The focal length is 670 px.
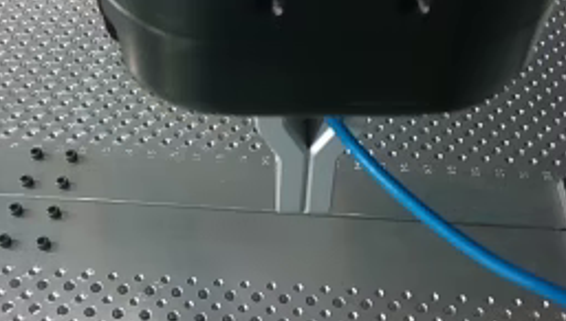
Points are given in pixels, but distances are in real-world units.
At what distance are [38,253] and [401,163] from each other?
1.010 ft

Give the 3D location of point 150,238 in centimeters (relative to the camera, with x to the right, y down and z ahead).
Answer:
(-10.4, 6.1, 51.9)

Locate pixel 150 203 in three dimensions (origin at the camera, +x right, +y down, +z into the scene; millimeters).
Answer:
(-108, 35, 541)

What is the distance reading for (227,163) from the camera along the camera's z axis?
57.3cm

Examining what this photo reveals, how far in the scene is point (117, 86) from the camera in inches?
24.80

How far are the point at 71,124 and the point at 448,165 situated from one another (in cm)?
33.4

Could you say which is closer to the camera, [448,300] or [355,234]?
[448,300]

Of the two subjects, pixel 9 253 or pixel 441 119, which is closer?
pixel 9 253

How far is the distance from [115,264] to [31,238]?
0.072 meters

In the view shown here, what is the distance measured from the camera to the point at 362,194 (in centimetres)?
55.9

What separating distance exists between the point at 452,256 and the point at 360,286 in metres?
0.079

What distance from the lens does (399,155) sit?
589 mm

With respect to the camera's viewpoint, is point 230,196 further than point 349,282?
Yes

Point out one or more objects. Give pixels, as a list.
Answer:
- cable (459, 242)

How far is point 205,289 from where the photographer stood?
493mm

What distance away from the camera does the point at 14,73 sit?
24.97 inches

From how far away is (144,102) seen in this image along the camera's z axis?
2.029 feet

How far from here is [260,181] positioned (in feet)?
1.847
